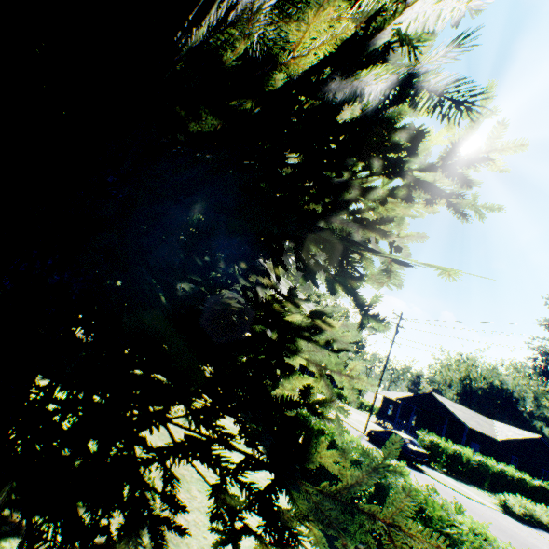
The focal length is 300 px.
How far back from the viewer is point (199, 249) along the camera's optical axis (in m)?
4.81

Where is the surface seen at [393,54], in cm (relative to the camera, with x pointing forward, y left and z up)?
(557, -222, 408)

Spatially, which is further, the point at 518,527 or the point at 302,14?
the point at 518,527

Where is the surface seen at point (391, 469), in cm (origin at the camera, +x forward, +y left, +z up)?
(254, -102, -170)

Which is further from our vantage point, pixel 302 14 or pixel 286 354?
pixel 286 354

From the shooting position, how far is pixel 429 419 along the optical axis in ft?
133

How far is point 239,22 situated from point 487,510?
23.9 meters

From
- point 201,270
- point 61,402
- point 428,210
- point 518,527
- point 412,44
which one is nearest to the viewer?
point 412,44

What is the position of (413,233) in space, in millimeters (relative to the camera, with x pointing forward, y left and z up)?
(6512, -3051, 895)

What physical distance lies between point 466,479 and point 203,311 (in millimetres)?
32589

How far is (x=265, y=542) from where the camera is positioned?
2331 millimetres

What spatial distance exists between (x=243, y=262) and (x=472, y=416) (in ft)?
138

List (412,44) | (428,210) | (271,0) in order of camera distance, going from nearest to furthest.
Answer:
(271,0)
(412,44)
(428,210)

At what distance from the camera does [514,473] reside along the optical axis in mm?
26501

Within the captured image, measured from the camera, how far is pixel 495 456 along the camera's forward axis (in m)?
31.4

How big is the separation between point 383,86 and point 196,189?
132cm

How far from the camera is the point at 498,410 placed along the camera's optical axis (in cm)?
5719

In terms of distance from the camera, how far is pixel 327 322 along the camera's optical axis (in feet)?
16.3

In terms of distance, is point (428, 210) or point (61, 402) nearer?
point (61, 402)

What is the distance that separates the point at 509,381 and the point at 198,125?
82151 mm

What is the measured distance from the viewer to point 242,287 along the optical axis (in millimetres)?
6282

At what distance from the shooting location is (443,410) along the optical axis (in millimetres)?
33872

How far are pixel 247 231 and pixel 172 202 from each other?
95.0 inches
